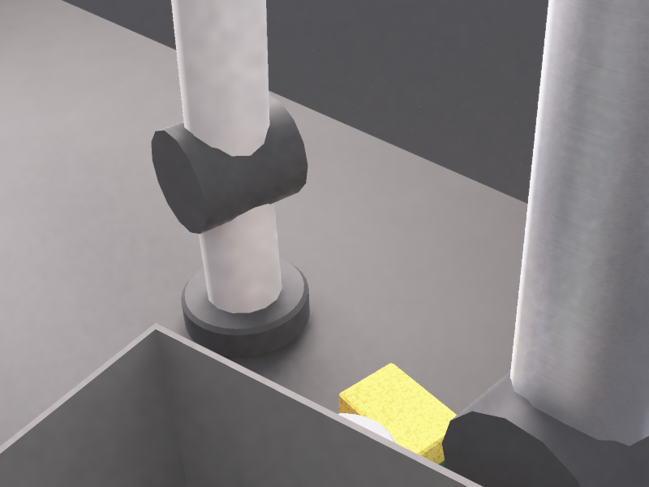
The point at 340,64 nearer to the lens than the point at 630,346?
no
Depth reading at the point at 437,450?
0.703 m
Measure how far the point at 640,66 and the point at 353,214 are from each other.
0.666 m
Guess how far the point at 640,66 is from the lens.
0.358 m
Which of the point at 192,315 and the point at 353,214 is at the front, depth-wise?
the point at 192,315
Give the depth of the point at 375,185 relative to the camera.
1.064 m
Can you estimate how far the point at 437,450 is from the point at 192,315?
0.266 m
